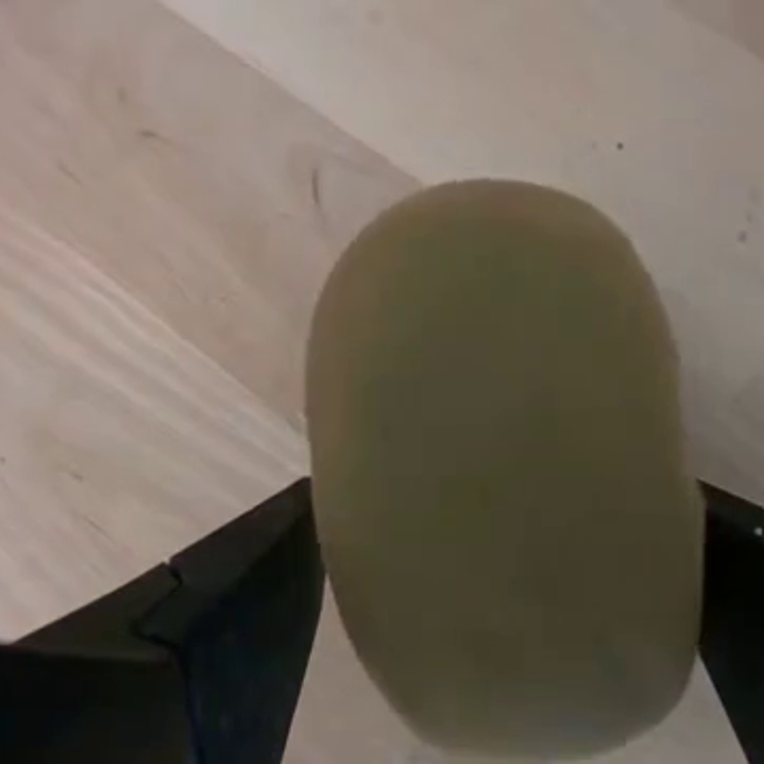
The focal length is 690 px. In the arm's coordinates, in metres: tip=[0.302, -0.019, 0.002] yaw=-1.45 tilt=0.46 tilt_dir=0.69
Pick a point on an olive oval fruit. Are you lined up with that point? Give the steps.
Olive oval fruit: pixel (499, 459)
Spot straight below the gripper: (492, 505)
Gap right in the picture ≈ 0.006 m
Gap up in the picture ≈ 0.010 m
Picture right, in the arm's axes = (cos(yaw), sin(yaw)) = (cos(-1.45), sin(-1.45)) = (0.121, -0.993)
Picture up, in the arm's axes = (-sin(yaw), cos(yaw)) = (0.993, 0.121)
Move = gap right * picture right + gap up * picture up = 0.006 * (0.121, -0.993) + 0.010 * (0.993, 0.121) = (0.011, -0.005) m
Target = tip + move = (0.302, -0.019) + (0.011, -0.005) = (0.313, -0.024) m
Distance to move = sqrt(0.011^2 + (-0.005)^2) = 0.012 m
Lined up (within 0.02 m)? 0.012 < 0.02, so yes
